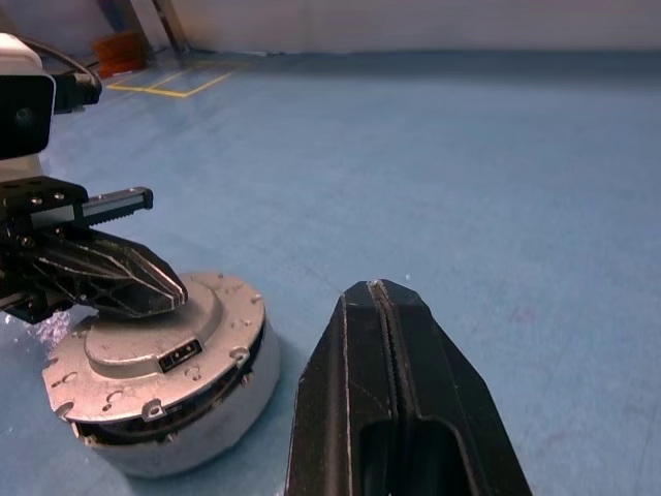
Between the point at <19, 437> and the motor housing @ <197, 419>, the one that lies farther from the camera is the point at <19, 437>.
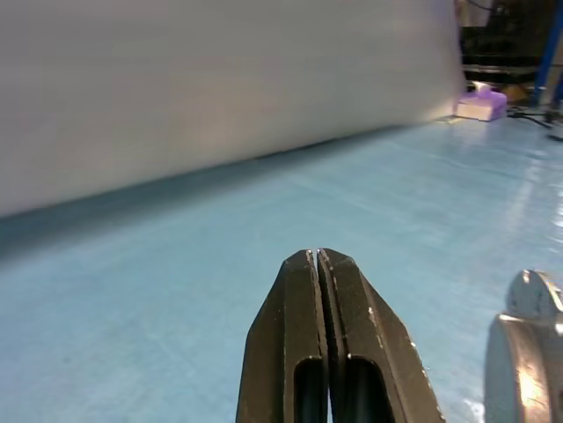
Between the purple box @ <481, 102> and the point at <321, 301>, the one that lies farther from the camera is the purple box @ <481, 102>.
